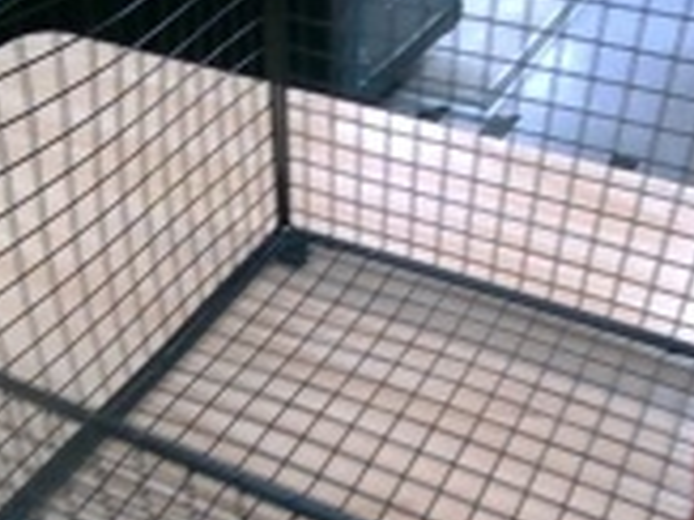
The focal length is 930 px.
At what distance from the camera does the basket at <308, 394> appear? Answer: I'd say 0.344 m.
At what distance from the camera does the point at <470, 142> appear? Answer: I'd say 0.499 m.
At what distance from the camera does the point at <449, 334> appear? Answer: I'd say 0.372 m.
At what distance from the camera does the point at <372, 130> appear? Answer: I'd say 0.512 m.
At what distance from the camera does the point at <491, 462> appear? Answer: I'd say 0.316 m.
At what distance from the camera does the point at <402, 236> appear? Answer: I'd say 0.428 m.
